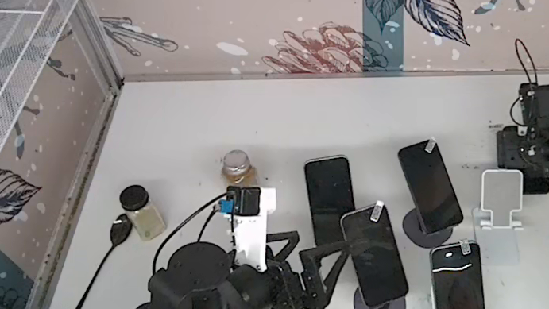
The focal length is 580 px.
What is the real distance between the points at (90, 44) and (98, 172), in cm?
27.3
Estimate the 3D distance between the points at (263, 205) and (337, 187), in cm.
26.9
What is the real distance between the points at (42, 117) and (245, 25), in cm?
41.2
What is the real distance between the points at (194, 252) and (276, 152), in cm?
55.2
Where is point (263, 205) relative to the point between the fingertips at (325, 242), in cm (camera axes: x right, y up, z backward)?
-6.4, 5.7, 7.6
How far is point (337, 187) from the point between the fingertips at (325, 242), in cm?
19.0
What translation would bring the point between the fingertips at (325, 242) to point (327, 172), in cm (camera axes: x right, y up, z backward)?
-0.7, 7.1, -17.8
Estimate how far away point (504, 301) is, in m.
0.920
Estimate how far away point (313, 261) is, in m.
0.609
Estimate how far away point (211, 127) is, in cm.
114.9
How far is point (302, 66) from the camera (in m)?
1.264
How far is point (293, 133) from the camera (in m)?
1.138
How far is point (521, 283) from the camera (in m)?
0.939
